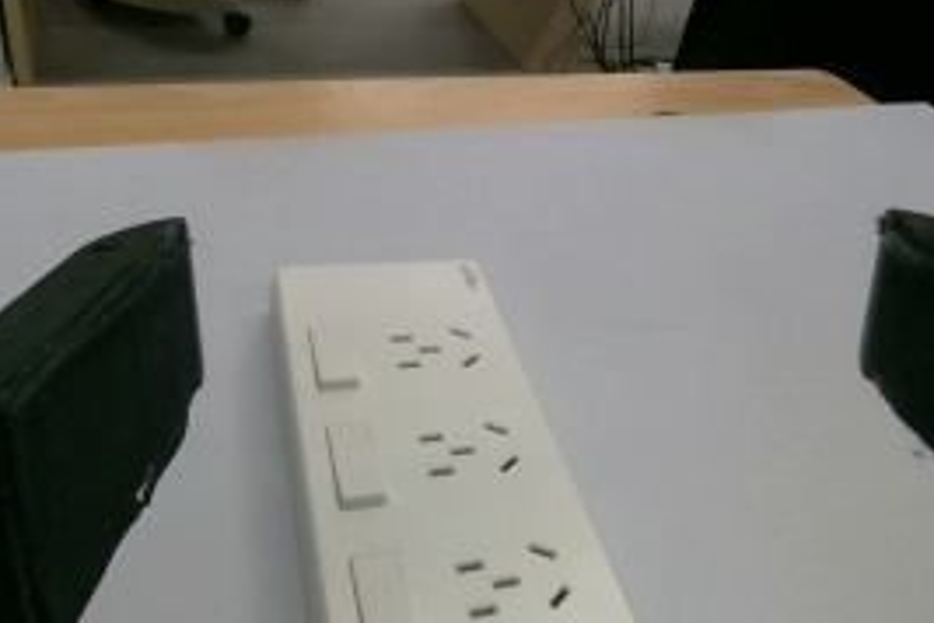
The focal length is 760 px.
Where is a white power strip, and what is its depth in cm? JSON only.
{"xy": [449, 533], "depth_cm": 22.4}
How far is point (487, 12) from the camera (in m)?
2.139
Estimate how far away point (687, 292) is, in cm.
37.8
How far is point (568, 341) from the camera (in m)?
0.334
